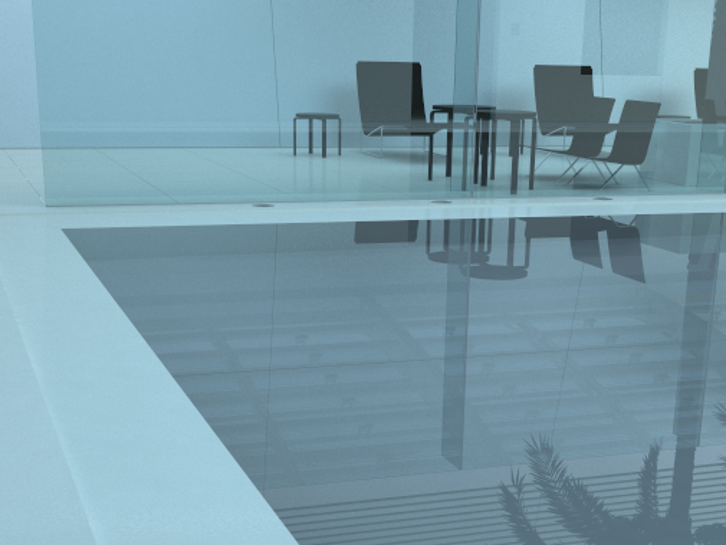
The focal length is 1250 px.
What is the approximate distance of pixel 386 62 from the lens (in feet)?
38.5

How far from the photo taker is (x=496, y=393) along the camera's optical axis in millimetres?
5436

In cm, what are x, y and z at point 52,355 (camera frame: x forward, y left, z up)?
(588, 144, -39)

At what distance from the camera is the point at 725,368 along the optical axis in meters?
5.94

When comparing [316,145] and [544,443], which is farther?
[316,145]

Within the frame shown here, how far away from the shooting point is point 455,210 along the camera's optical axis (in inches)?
453

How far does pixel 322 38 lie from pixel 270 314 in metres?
5.03

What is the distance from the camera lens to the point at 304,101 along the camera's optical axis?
1153 cm

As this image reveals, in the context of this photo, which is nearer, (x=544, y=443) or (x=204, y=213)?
(x=544, y=443)

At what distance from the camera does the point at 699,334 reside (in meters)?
6.68

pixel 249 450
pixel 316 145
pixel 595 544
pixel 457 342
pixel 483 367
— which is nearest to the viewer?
pixel 595 544

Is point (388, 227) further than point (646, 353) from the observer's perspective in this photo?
Yes

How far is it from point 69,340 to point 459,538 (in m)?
3.05

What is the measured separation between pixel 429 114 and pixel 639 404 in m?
6.96

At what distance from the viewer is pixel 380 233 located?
10136mm

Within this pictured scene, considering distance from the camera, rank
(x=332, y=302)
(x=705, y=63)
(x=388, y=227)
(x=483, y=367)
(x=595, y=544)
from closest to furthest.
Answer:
(x=595, y=544)
(x=483, y=367)
(x=332, y=302)
(x=388, y=227)
(x=705, y=63)

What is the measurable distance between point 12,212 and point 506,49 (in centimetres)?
472

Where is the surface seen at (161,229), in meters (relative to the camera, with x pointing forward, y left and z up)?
(10.12, 1.58, 0.32)

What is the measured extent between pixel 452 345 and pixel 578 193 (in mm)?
6567

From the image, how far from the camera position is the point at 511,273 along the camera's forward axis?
8419mm

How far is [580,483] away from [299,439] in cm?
110

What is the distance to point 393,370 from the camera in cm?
581

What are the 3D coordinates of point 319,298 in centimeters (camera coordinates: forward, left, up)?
(747, 25, -16)
